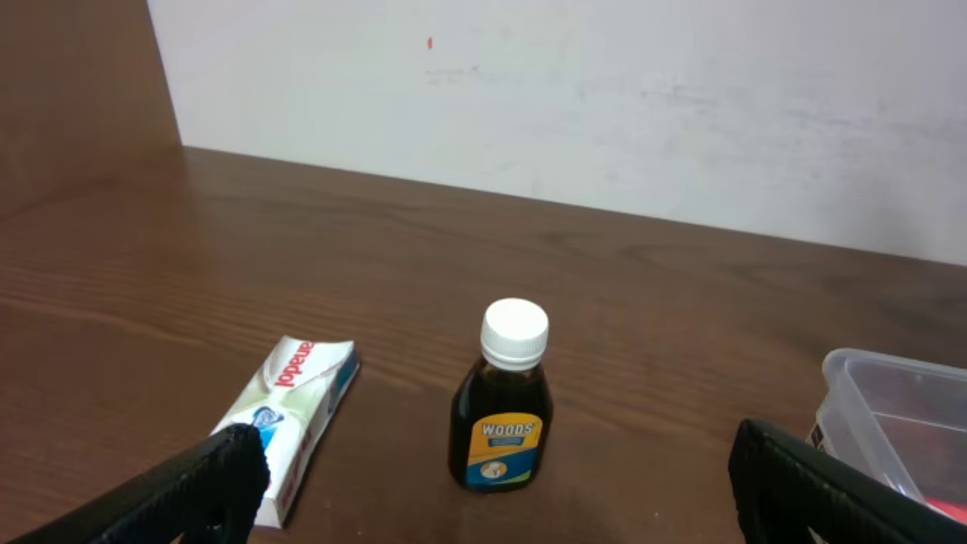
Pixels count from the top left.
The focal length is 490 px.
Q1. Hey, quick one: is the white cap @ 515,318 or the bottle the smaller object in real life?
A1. white cap

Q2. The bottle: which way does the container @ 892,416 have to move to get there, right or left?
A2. left

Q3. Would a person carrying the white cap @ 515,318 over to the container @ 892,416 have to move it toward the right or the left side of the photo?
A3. right

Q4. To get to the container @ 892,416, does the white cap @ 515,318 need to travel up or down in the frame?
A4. down

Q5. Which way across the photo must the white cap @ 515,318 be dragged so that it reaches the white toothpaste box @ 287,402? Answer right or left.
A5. left

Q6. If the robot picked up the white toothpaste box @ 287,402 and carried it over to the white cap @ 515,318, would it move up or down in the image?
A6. up

